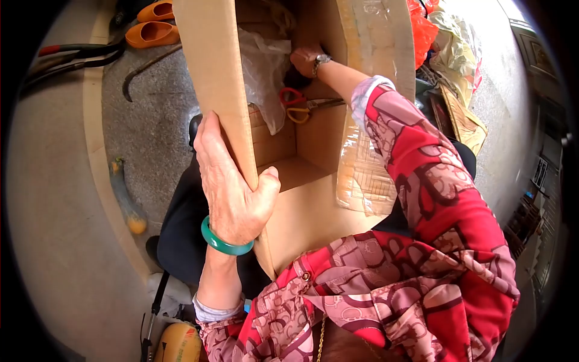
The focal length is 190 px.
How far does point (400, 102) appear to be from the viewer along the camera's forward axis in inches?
6.91

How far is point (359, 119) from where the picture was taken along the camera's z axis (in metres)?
0.23

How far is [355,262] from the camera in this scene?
17.6 centimetres

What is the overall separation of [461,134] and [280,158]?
0.60 metres

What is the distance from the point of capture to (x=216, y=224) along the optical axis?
0.581 feet

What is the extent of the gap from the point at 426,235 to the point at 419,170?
0.06m

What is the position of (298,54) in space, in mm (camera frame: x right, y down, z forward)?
(17, -269, 330)

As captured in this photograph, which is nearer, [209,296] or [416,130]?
[416,130]

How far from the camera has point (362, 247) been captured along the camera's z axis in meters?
0.18

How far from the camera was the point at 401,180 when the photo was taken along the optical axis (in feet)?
0.56

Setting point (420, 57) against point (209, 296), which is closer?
point (209, 296)

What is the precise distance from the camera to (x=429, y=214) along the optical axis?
0.423 ft

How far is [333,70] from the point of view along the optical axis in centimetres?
26.6

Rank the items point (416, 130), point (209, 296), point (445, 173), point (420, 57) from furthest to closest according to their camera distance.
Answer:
point (420, 57) > point (209, 296) > point (416, 130) > point (445, 173)

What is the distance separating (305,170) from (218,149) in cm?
45.6

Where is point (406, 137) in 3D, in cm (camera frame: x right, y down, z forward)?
(11.9, -4.5, 16.1)

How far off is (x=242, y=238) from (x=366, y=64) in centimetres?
33.9

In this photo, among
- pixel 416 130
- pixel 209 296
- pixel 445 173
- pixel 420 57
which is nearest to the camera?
pixel 445 173

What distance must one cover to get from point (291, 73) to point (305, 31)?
0.13 metres

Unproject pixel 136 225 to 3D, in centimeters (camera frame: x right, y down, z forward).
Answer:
(-69.4, 20.2, 60.5)

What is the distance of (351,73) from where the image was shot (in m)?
0.25

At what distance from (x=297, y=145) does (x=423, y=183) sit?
0.51 m

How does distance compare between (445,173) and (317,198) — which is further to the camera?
(317,198)
